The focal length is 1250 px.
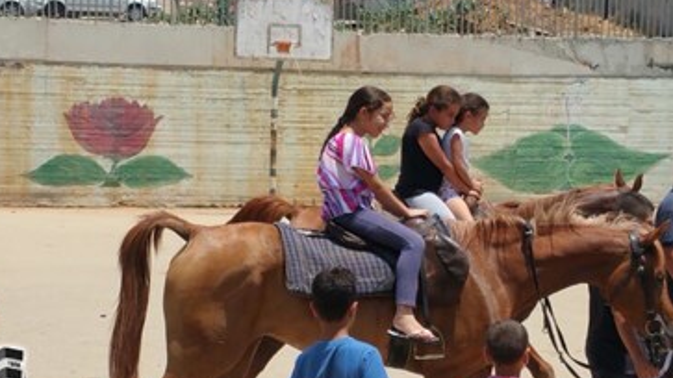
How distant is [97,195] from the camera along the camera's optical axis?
24793 millimetres

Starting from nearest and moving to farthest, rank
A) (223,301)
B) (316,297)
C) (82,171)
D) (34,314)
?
1. (316,297)
2. (223,301)
3. (34,314)
4. (82,171)

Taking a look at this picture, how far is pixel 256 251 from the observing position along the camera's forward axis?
704 centimetres

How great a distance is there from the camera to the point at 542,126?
85.5 feet

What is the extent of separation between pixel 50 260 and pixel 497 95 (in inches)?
467

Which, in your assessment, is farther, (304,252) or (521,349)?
(304,252)

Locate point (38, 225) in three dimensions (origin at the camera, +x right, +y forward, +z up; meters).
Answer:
(-5.04, 21.47, -0.61)

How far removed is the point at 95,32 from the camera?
24.4 metres

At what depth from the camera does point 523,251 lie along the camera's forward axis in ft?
23.6

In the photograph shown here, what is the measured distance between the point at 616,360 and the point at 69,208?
752 inches

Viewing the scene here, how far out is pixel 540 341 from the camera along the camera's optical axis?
38.2ft

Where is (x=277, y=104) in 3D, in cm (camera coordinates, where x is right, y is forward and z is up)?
(-118, 2517, 169)

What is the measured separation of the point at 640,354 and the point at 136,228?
2842 millimetres

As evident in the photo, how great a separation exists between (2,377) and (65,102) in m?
20.4

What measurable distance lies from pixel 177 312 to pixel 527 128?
19.9m

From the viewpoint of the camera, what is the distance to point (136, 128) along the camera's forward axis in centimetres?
2471

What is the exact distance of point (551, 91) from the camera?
85.4 ft

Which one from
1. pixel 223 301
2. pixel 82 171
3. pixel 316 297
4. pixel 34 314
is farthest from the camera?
pixel 82 171

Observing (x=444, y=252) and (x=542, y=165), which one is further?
(x=542, y=165)

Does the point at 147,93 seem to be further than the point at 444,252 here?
Yes

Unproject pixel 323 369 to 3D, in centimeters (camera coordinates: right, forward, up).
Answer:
(-5, 516, -74)

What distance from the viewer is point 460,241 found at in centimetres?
725

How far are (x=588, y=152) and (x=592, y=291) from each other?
19.3 metres
